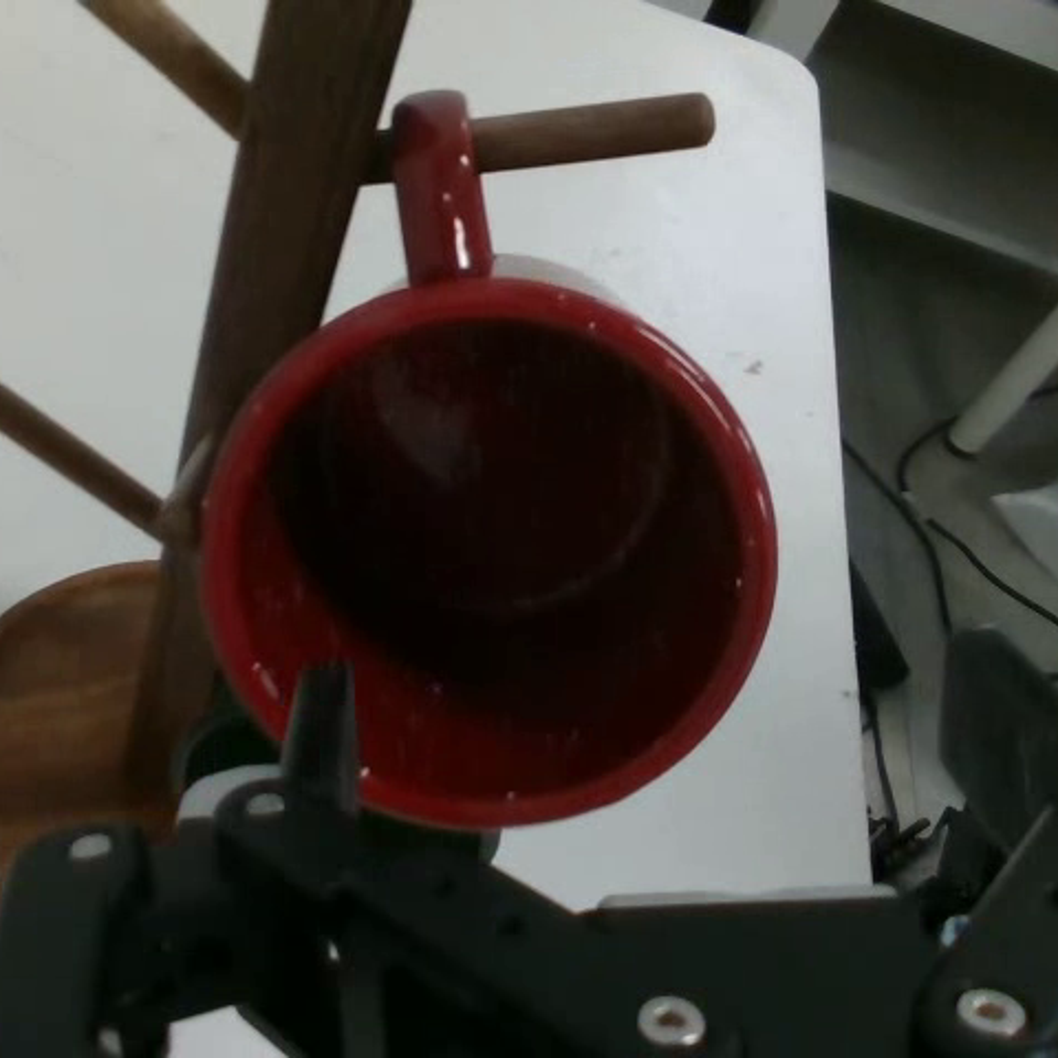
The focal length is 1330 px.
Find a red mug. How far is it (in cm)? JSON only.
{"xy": [486, 497], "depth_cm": 30.7}
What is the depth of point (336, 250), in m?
0.249
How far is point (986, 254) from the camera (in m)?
1.689
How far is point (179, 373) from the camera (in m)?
0.543
